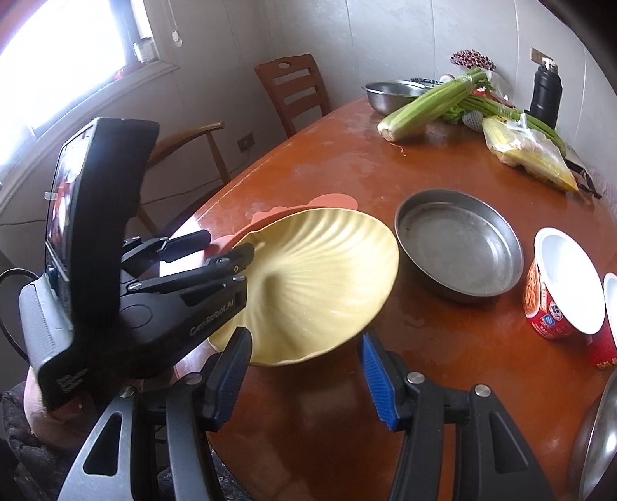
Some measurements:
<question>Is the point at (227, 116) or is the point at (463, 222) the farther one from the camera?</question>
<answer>Of the point at (227, 116) and the point at (463, 222), the more remote from the camera is the point at (227, 116).</answer>
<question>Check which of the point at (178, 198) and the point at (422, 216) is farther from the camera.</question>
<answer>Comparing how far the point at (178, 198) and the point at (422, 216) are from the camera, the farther is the point at (178, 198).</answer>
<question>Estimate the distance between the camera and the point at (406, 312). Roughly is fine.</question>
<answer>The point at (406, 312) has a depth from the camera of 0.17 m.</answer>
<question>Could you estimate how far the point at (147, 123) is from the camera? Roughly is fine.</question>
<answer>The z-distance from the camera to the point at (147, 123) is 0.06 m.</answer>
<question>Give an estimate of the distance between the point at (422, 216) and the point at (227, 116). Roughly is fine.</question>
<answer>distance from the point at (422, 216) to the point at (227, 116) is roughly 1.09 m</answer>
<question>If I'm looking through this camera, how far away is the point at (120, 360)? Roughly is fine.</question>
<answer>The distance from the camera to the point at (120, 360) is 0.06 m.</answer>
